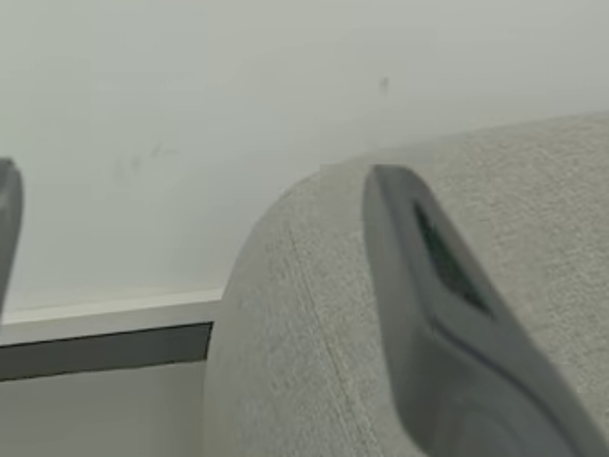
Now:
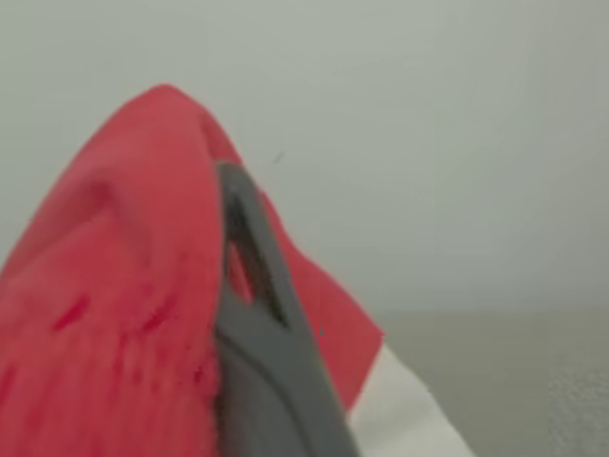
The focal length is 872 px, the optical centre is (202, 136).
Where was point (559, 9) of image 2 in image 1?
out of view
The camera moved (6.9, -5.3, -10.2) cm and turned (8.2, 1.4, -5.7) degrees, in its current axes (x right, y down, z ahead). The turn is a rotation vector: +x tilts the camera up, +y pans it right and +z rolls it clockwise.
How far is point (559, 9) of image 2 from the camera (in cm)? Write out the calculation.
Same point in image 1: out of view, so can't triangulate
Depth ≈ 69.2 cm
